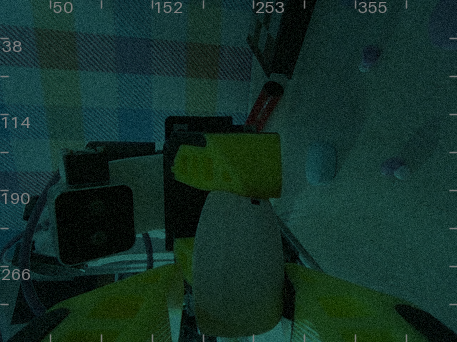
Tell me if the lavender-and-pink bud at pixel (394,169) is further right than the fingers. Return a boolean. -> True
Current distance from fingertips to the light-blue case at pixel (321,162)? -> 29.5 centimeters.
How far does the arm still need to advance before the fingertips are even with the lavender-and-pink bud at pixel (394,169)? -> 16.6 centimeters ahead.
